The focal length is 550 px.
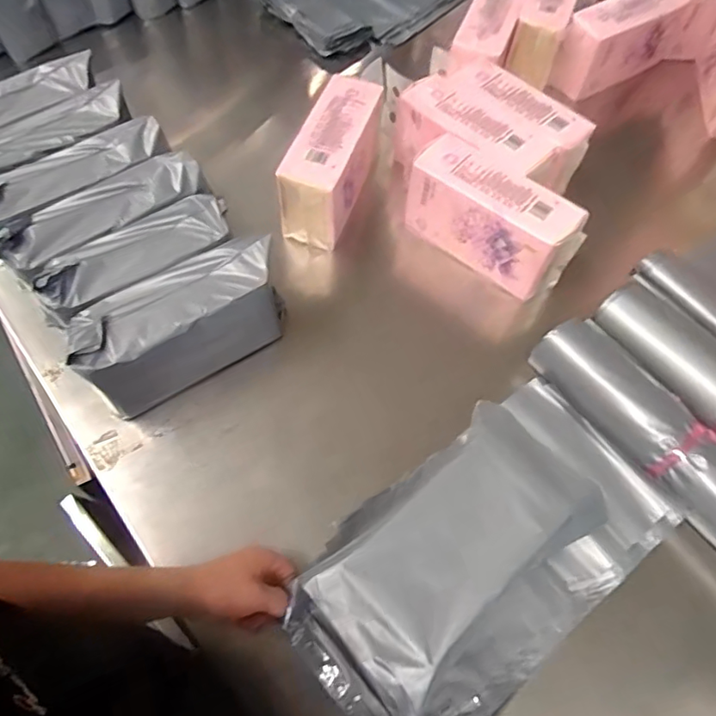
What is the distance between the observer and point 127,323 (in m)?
0.638

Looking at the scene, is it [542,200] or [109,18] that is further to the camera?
[109,18]

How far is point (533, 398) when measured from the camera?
0.735m

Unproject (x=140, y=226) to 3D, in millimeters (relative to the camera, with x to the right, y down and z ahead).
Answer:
(-283, -171, 715)

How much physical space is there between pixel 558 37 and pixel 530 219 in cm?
47.9

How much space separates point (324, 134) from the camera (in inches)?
32.17

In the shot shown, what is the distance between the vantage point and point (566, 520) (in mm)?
596

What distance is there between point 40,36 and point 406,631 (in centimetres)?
123.5

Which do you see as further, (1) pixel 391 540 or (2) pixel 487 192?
(2) pixel 487 192

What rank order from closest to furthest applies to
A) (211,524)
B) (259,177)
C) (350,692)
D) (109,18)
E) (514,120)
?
1. (350,692)
2. (211,524)
3. (514,120)
4. (109,18)
5. (259,177)

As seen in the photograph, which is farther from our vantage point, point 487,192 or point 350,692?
point 487,192

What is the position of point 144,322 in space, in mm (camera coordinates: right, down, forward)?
(-249, -42, 641)

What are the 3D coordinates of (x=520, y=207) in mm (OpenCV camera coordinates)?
(227, -210, 768)

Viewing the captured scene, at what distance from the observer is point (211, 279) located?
0.671 meters

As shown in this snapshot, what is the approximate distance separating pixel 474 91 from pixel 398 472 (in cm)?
61.7

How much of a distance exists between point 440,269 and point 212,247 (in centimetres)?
39.2

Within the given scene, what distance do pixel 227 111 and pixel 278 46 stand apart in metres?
0.188

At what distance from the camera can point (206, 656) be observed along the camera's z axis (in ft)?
2.329

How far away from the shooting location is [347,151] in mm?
787

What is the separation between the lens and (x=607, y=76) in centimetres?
109.3

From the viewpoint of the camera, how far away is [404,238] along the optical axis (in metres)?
0.980

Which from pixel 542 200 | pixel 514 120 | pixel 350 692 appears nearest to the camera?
pixel 350 692

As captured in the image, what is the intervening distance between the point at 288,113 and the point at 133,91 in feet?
1.137
